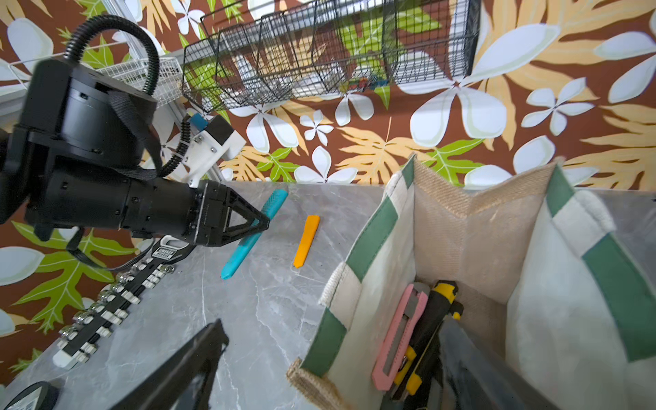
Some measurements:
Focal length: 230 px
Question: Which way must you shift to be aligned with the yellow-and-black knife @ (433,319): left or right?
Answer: right

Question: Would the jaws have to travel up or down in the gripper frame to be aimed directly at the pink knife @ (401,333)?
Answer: down

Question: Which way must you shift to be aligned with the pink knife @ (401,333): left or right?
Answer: right

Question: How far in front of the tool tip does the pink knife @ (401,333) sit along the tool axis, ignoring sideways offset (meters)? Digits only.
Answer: 0.144

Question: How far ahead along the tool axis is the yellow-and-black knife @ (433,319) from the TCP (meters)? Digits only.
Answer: 0.160

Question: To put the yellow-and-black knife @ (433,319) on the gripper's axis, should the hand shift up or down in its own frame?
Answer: down

